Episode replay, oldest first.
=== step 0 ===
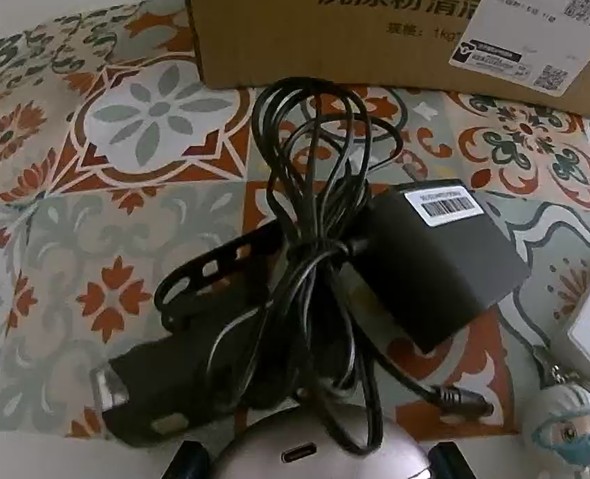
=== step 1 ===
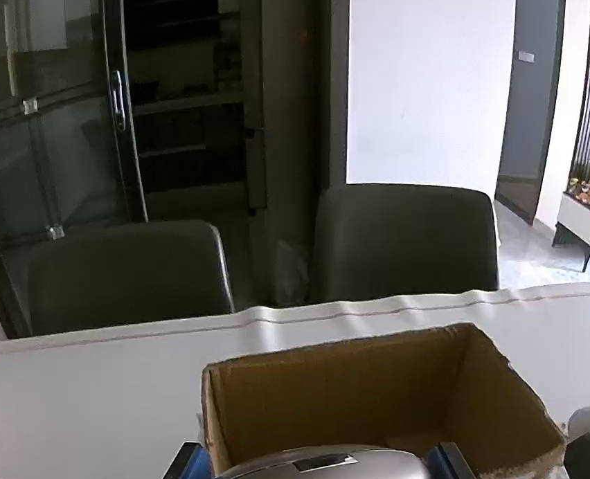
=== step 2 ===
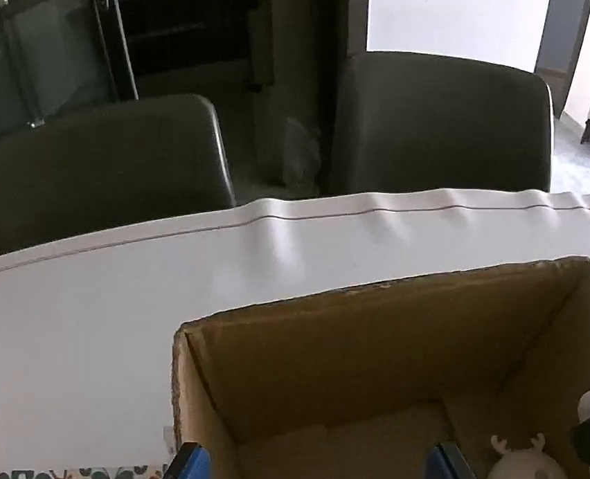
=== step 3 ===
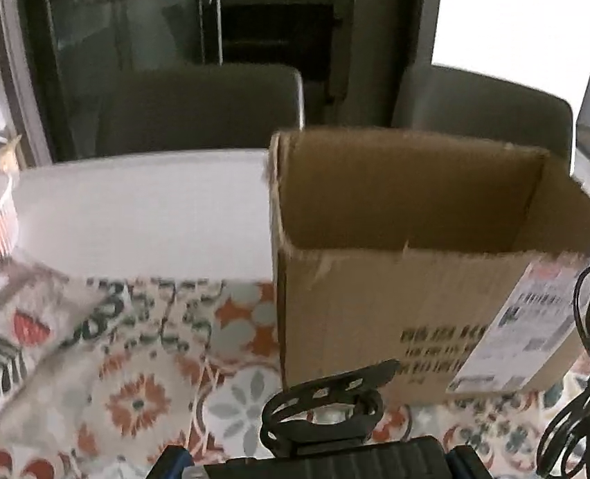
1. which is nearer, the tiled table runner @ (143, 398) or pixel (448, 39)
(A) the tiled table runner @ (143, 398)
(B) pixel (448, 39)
A
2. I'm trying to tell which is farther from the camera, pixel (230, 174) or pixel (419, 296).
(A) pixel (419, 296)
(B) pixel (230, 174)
B
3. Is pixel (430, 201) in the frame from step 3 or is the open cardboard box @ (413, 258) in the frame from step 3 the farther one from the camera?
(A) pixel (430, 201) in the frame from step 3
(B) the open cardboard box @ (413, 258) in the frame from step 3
A
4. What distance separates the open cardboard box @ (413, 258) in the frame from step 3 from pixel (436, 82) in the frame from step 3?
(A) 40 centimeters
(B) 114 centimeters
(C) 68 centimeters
C
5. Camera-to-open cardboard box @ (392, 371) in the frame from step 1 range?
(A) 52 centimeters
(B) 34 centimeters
B
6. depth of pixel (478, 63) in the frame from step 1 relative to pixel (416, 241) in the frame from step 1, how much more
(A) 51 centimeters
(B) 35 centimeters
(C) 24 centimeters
A
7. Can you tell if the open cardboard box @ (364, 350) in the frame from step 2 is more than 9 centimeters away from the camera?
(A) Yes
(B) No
A
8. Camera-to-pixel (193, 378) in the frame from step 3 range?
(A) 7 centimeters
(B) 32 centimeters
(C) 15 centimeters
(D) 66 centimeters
B
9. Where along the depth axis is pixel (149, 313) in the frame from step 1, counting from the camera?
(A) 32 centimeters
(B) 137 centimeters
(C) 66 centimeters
C
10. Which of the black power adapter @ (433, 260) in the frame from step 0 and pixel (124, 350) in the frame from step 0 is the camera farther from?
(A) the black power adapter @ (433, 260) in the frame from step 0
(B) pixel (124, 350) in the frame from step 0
B
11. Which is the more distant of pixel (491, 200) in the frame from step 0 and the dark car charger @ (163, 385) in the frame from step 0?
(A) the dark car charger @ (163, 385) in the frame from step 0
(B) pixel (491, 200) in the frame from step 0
B
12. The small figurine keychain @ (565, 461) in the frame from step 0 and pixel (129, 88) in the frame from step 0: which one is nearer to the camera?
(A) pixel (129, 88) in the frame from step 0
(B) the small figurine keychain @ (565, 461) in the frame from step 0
B
